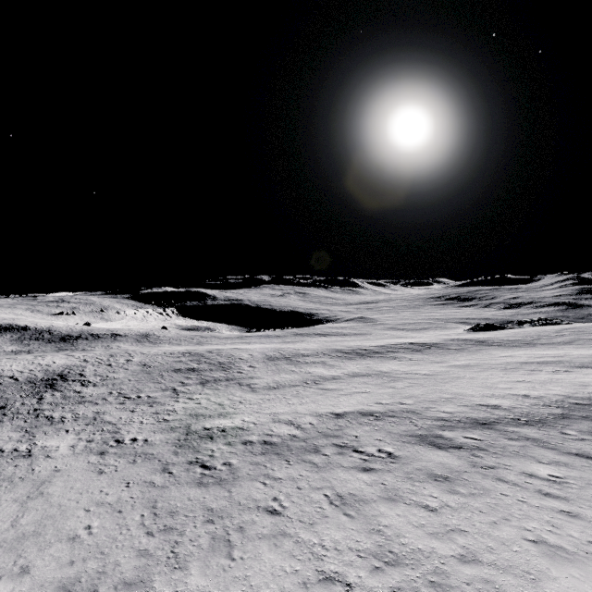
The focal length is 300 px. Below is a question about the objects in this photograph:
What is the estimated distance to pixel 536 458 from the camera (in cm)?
1230

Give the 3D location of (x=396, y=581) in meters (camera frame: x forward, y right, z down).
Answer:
(7.31, 2.48, 7.05)

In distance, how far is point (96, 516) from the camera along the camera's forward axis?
11.5 metres

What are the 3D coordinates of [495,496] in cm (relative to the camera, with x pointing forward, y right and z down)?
(1017, 685, 688)

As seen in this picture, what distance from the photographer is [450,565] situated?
761cm

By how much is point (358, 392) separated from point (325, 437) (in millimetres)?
10096

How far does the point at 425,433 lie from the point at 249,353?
37.1 metres

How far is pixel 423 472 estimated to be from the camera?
1206 centimetres

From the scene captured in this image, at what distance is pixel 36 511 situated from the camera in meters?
12.4

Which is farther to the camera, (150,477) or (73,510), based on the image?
(150,477)

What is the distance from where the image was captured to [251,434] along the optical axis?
18344mm

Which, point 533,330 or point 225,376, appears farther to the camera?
point 533,330

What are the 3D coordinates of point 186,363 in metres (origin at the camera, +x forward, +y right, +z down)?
(43.59, -16.14, 9.88)

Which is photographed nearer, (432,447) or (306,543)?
(306,543)

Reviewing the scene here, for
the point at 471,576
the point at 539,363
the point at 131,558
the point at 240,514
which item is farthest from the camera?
the point at 539,363

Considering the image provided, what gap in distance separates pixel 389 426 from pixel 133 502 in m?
13.1

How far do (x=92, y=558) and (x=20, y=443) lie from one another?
56.4 feet

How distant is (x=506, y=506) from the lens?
31.6 ft

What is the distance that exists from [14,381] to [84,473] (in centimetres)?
2931

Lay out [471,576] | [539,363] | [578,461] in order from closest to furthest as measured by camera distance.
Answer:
[471,576]
[578,461]
[539,363]

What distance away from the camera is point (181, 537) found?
9.68 m

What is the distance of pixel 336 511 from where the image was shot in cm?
1015

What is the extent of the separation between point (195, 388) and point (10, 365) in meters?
29.6
